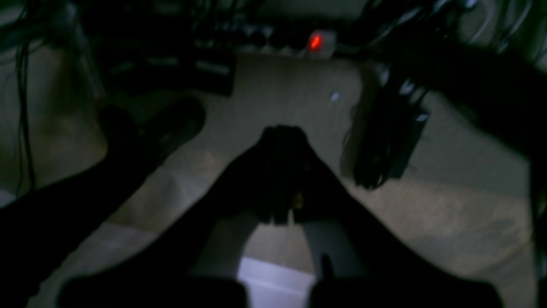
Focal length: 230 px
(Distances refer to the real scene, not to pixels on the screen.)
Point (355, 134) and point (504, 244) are 62.9 centimetres apart.
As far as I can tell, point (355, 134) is 63.0 centimetres from the camera.
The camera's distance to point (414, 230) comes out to 76.9 centimetres.
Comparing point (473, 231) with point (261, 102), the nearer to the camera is point (261, 102).
